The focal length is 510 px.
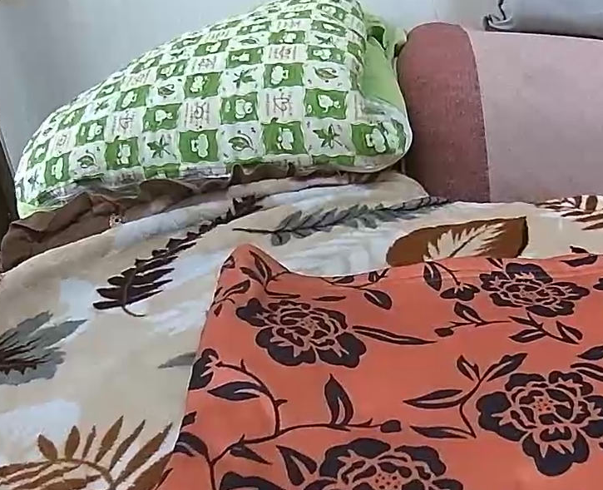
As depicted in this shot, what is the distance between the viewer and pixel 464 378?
0.850 ft

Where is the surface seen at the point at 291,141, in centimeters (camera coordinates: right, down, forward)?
(-1.1, -11.2, 54.2)

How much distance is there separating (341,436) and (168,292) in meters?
0.261

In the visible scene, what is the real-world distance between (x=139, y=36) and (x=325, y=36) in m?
0.503

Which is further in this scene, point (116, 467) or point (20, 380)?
point (20, 380)

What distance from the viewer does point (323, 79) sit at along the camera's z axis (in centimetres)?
54.2

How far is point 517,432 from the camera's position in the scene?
21.6cm

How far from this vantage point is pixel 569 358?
0.861ft

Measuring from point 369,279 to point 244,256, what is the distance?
0.315 ft

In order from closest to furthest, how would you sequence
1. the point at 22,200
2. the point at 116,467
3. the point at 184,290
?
the point at 116,467, the point at 184,290, the point at 22,200

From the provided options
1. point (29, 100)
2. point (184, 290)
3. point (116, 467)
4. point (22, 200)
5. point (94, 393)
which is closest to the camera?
point (116, 467)

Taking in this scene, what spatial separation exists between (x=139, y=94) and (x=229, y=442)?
502 mm

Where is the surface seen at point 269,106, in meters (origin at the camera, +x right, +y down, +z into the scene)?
(-0.035, -0.154, 0.547)

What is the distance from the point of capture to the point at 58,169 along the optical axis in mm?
591

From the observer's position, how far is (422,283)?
37.0cm

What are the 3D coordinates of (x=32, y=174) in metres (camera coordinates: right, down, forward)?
(-0.353, -0.112, 0.611)

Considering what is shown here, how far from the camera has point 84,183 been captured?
58.5cm

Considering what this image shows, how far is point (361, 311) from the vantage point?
33.8cm

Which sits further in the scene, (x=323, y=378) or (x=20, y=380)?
(x=20, y=380)

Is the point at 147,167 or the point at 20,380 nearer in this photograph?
the point at 20,380

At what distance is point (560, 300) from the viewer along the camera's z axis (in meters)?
0.321

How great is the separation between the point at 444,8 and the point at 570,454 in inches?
31.15

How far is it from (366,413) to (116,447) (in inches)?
5.88
